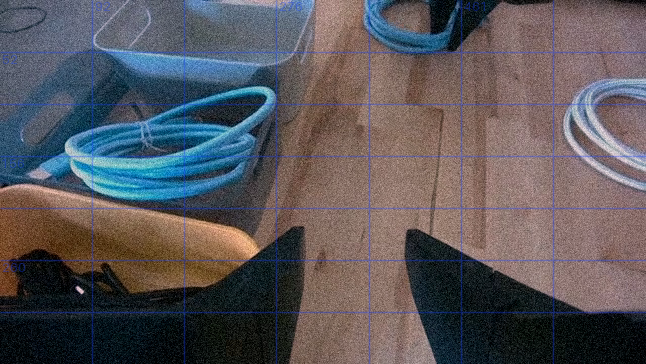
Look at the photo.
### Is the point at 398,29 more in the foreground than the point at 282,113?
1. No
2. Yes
1

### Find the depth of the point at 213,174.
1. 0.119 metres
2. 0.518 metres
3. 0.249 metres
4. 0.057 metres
3

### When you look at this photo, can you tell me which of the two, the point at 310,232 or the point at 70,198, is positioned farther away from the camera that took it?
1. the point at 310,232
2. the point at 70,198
1

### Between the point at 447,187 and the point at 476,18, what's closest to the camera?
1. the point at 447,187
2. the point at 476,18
1

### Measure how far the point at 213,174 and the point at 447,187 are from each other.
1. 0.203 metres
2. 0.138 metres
1

